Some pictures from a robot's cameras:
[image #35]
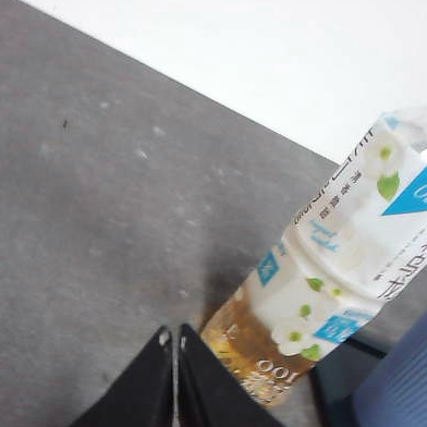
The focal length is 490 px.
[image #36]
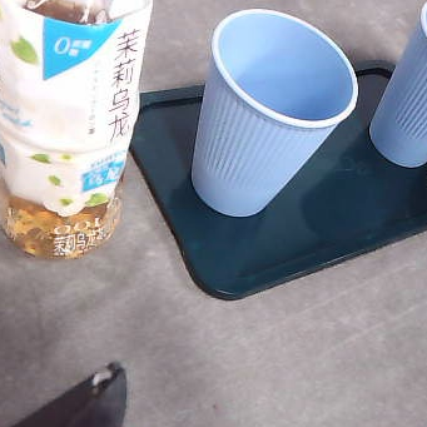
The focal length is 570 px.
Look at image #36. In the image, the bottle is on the left.
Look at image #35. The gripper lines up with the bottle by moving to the right.
